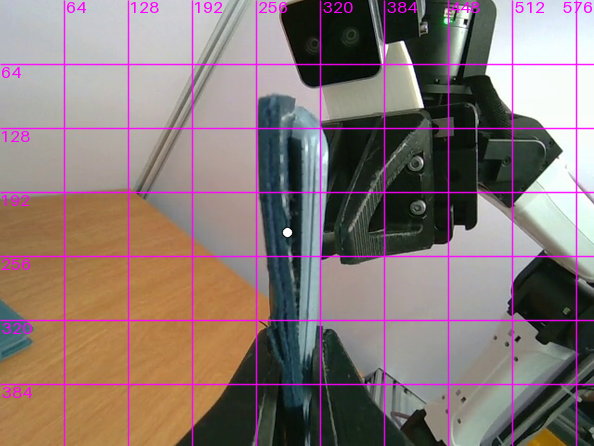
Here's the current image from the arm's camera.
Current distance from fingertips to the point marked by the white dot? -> Approximately 4.4 cm.
